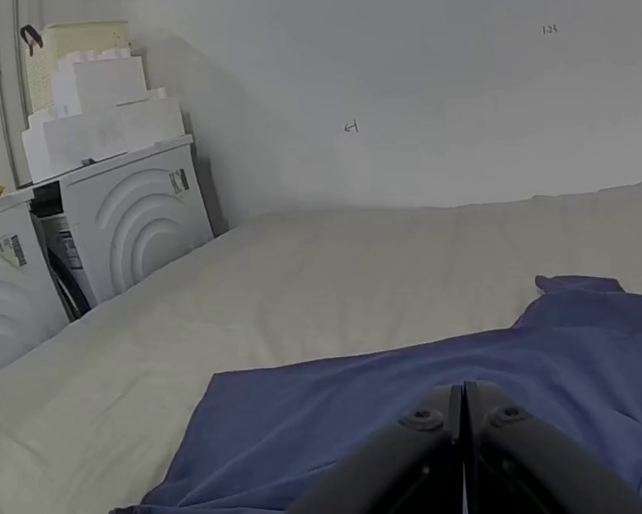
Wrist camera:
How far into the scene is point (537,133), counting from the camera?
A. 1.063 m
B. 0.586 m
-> A.
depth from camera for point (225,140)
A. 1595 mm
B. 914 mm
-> A.
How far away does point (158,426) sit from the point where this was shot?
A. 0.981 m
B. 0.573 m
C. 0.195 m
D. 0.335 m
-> B.
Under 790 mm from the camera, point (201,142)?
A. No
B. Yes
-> A.
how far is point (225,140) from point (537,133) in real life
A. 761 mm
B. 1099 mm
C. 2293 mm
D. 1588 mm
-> B.
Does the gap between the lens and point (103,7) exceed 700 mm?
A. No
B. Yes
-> B.
